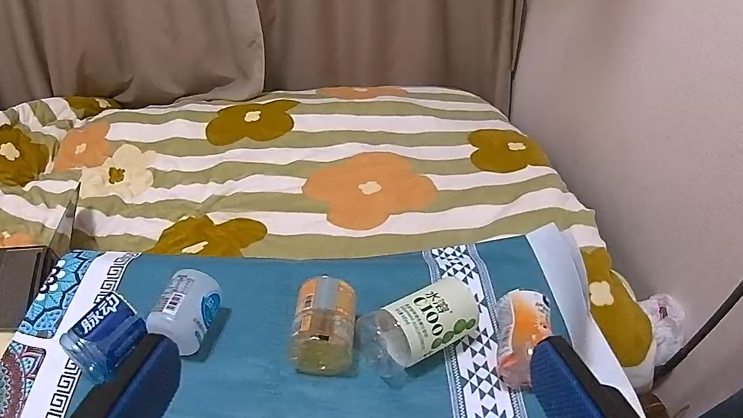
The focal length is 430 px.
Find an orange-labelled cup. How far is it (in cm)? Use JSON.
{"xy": [324, 326], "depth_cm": 36.9}
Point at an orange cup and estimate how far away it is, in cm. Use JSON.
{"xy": [522, 333], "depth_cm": 35.6}
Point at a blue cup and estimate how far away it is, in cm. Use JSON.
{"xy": [102, 336], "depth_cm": 35.5}
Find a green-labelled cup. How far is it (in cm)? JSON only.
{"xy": [422, 319], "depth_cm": 37.1}
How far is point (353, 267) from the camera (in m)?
0.508
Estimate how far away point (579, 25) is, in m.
0.952
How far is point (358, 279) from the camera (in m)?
0.494
